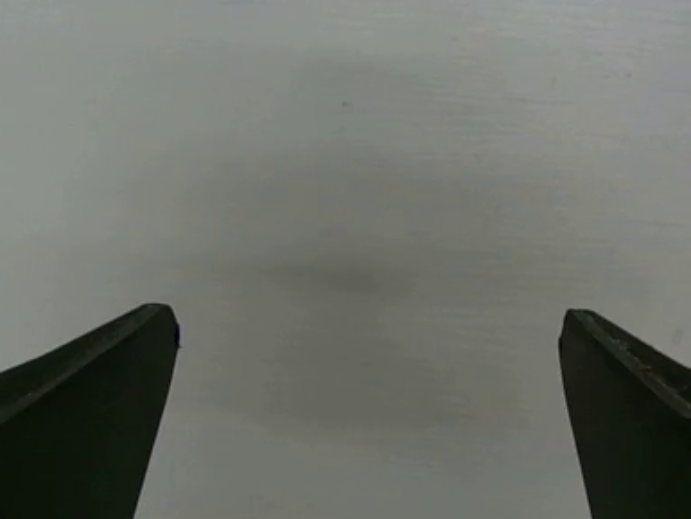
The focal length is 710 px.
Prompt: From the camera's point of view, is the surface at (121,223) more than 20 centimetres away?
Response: yes

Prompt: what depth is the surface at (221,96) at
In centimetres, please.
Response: 28.4

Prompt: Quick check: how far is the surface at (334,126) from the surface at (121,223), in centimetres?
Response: 10.2

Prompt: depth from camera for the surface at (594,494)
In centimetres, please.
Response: 12.4

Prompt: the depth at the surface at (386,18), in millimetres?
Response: 267

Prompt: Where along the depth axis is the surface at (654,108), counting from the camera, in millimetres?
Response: 265

